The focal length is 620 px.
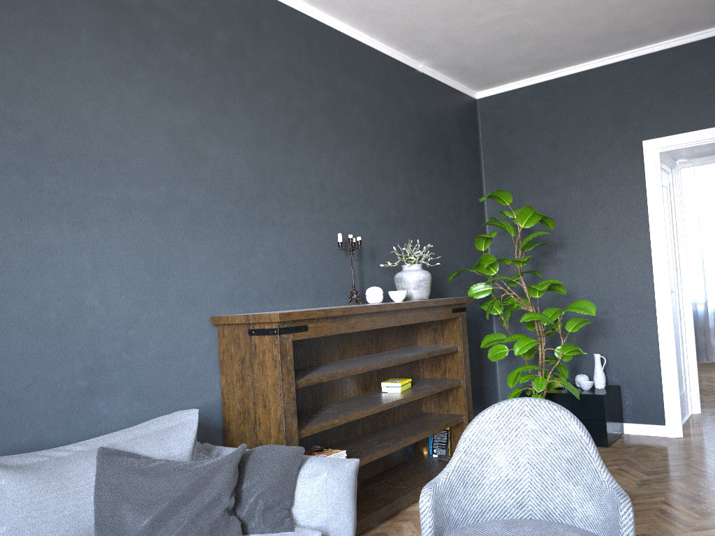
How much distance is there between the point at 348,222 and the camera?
3.94 meters

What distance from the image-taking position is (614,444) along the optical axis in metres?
4.60

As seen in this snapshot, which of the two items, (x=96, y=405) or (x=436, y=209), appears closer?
(x=96, y=405)

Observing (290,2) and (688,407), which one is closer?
(290,2)

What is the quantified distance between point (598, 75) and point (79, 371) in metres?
4.46

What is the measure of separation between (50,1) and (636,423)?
15.6 feet

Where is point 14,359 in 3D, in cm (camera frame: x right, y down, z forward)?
(-125, 30, 225)

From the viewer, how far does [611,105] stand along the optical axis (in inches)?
195

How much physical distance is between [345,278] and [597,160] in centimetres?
251

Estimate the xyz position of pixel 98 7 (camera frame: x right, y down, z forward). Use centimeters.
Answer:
(-110, -115, 263)

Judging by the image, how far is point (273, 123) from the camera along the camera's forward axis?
136 inches

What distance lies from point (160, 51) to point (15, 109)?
2.58 ft

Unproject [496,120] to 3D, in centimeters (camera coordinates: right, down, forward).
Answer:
(124, -141, 554)

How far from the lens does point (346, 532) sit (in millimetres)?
2278

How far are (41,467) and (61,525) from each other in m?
0.19

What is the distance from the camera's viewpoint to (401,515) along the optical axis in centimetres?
341

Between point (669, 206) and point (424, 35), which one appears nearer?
point (424, 35)

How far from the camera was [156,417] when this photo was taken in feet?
8.89

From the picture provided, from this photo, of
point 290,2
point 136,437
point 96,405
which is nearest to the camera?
point 136,437

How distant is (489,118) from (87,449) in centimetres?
451

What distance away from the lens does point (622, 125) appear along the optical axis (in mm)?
4907

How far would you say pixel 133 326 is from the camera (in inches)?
104

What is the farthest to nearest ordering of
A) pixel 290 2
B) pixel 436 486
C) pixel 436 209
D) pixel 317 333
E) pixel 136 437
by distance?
1. pixel 436 209
2. pixel 290 2
3. pixel 317 333
4. pixel 136 437
5. pixel 436 486
